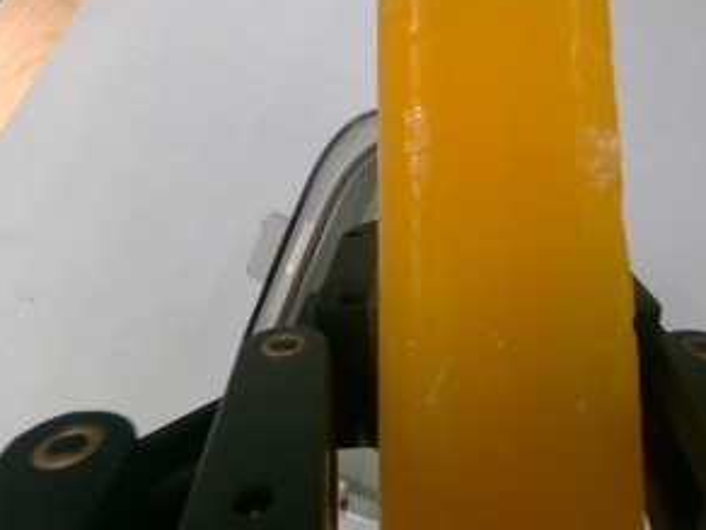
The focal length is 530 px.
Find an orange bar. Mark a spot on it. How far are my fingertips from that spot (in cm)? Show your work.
Where the fingertips would meet: pixel (453, 255), depth ≈ 10.8 cm
Orange bar: pixel (513, 485), depth ≈ 6.8 cm
Forward = object depth - fingertip depth = 6.8 - 10.8 = -4.0 cm
Right of the fingertips ≈ 0.6 cm
Down from the fingertips ≈ 3.1 cm
Straight-line distance = √(forward² + right² + down²) = √((-4.0)² + 0.6² + 3.1²) = 5.1 cm
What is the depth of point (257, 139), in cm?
23.3
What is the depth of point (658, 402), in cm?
7.5
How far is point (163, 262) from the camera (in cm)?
22.1
